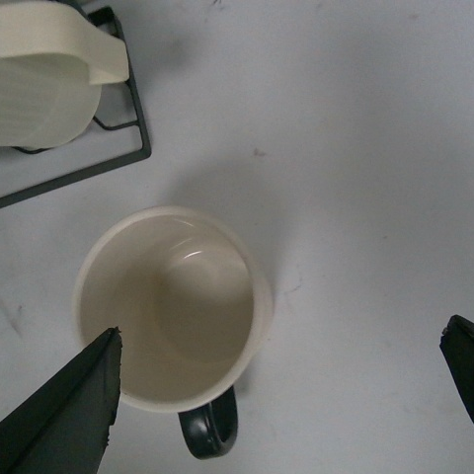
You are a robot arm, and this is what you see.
The cup is roughly 0.09 metres across.
Seen from the camera, the cup lies at a depth of 0.27 metres.
